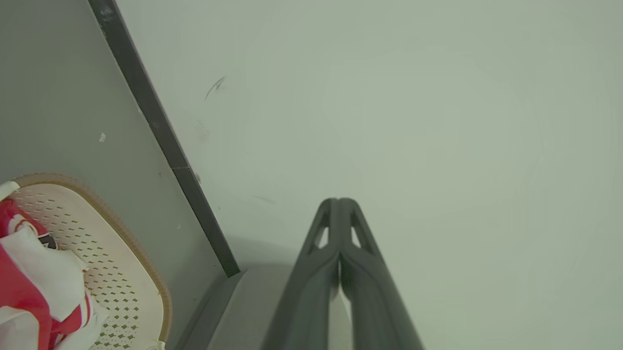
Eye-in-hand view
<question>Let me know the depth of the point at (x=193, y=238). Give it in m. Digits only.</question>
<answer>0.730</answer>
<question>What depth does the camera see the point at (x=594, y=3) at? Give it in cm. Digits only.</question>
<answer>34.8</answer>
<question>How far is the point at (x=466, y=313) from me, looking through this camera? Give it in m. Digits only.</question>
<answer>0.730</answer>
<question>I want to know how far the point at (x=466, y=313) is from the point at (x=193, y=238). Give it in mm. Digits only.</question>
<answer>671</answer>
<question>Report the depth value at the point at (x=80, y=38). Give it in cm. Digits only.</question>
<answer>49.0</answer>
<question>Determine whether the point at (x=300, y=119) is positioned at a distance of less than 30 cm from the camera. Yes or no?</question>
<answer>No</answer>
